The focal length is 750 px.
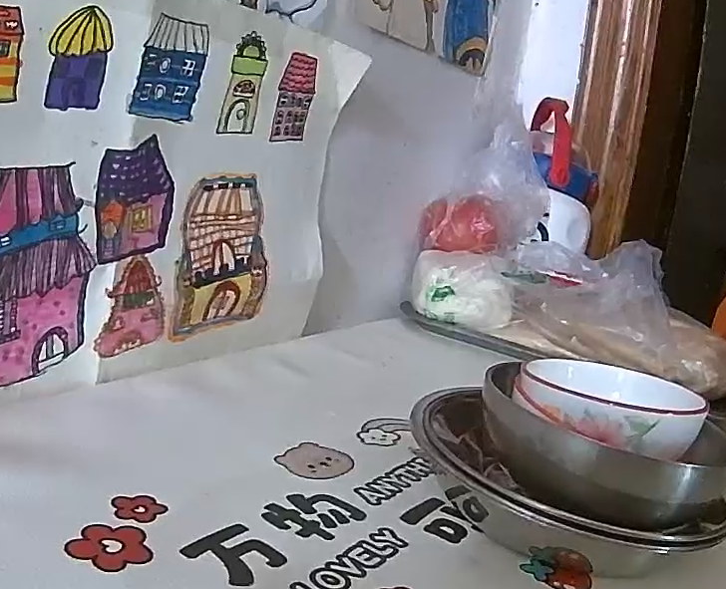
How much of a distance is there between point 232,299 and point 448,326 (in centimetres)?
22.3

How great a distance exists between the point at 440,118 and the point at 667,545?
49.2 cm

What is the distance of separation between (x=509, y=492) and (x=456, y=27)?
1.686 ft

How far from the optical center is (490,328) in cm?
63.6

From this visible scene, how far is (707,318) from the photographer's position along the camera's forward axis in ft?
3.330

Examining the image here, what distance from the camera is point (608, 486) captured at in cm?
29.4

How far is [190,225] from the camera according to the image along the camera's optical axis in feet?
1.477

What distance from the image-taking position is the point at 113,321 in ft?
1.335

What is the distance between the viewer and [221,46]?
43.6cm

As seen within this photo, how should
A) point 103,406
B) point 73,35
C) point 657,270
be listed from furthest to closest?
point 657,270
point 103,406
point 73,35

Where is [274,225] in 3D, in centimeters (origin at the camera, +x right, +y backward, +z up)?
(-6.1, -52.1, 4.9)

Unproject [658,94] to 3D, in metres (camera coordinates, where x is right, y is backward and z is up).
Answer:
(0.347, -0.812, 0.249)

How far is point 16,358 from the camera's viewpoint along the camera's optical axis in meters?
0.362

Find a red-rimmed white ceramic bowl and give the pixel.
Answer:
(614, 405)

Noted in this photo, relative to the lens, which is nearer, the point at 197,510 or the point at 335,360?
the point at 197,510

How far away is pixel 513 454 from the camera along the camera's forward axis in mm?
312

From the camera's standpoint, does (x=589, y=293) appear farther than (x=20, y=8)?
Yes

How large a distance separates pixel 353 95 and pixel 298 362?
0.214 metres
